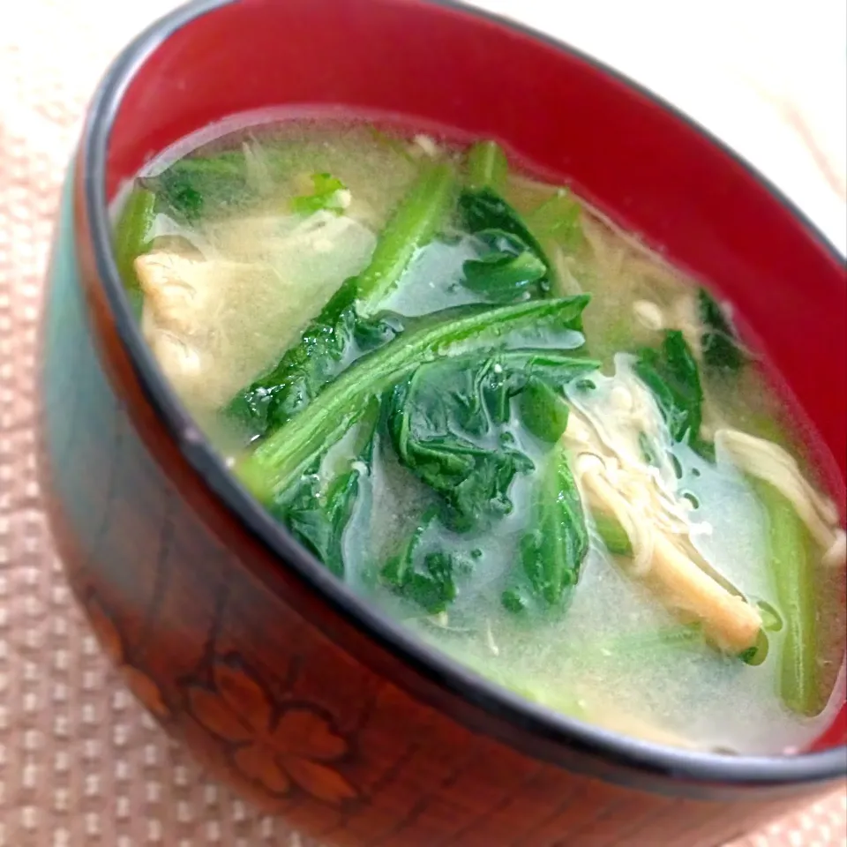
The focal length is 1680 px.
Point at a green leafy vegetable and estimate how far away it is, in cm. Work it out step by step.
Location: (385, 376)
Edges: (236, 468), (586, 296)
Apparent span = √((586 − 236)² + (468 − 296)²) = 390 px
Actual span ≈ 4.8 cm
Distance = focal length × actual span / apparent span = 1680 × 4.8 / 390 = 20.7 cm
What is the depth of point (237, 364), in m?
0.21
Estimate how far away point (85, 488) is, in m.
0.17
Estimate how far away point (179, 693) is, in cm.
16.8
